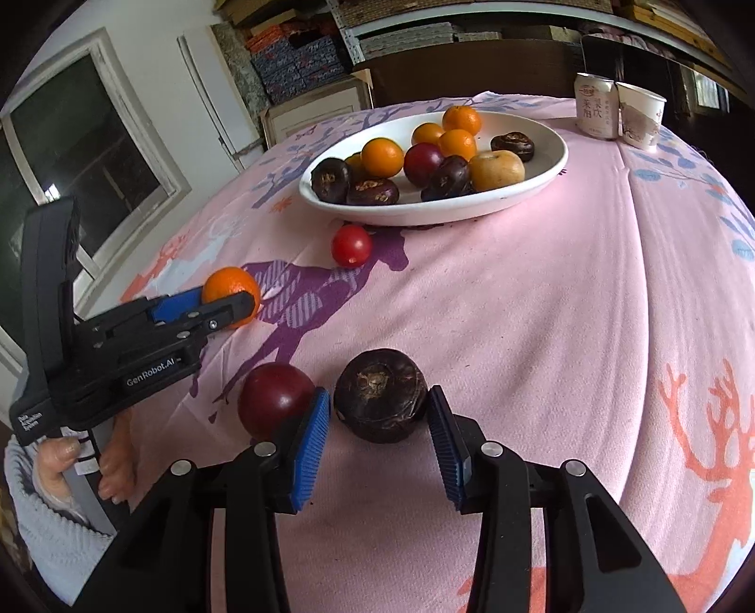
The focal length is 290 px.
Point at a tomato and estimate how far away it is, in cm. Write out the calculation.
Location: (349, 247)
Edge pixels: (331, 246), (372, 246)
Apparent size = 372 - 331 = 41 px
True size: about 2.7 cm
Distance = focal length * true size / apparent size = 290 * 2.7 / 41 = 19.1 cm
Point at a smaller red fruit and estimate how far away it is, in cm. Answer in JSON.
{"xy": [423, 158], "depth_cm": 20.4}
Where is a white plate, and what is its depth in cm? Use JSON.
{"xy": [551, 152], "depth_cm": 19.0}
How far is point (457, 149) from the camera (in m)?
0.223
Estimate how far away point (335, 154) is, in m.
0.294
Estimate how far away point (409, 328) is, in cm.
15.5
